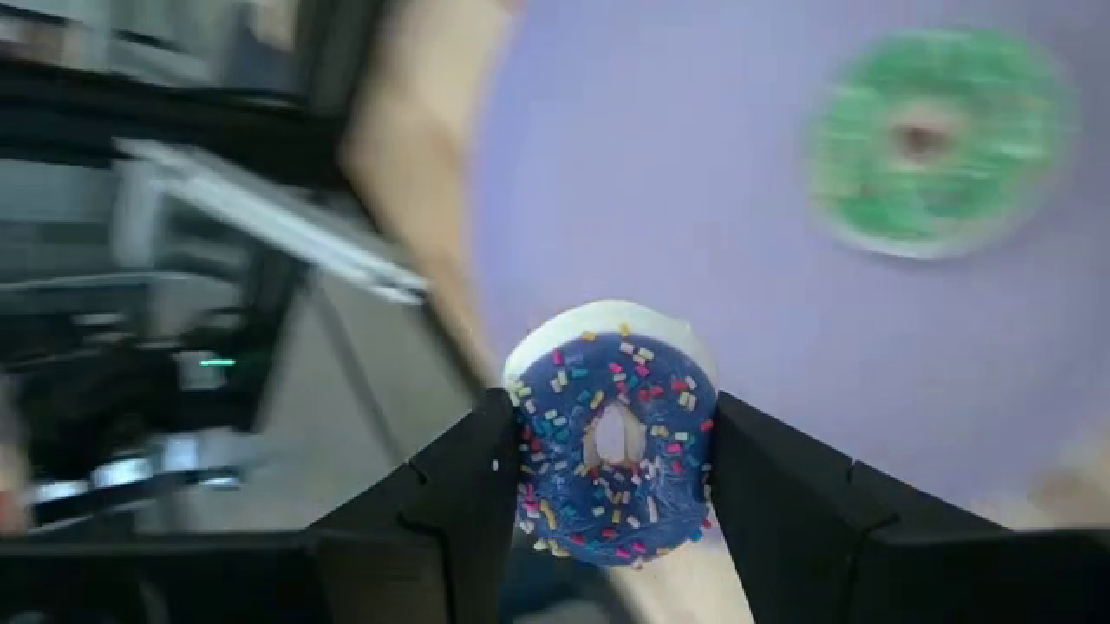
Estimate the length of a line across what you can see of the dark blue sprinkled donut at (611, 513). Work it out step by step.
Real size ≈ 4.2 cm
Edges: (607, 333), (626, 564)
Size in the image = √((626 − 607)² + (564 − 333)²) = 232 px
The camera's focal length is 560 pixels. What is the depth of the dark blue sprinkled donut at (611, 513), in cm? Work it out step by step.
Depth = focal length × real size / size in the image = 560 × 4.2 / 232 = 10.1 cm
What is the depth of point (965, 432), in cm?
12.3
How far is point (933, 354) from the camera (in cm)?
12.4
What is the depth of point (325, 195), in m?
0.327
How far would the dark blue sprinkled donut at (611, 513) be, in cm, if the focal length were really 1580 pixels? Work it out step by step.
Depth = focal length × real size / size in the image = 1580 × 4.2 / 232 = 28.6 cm
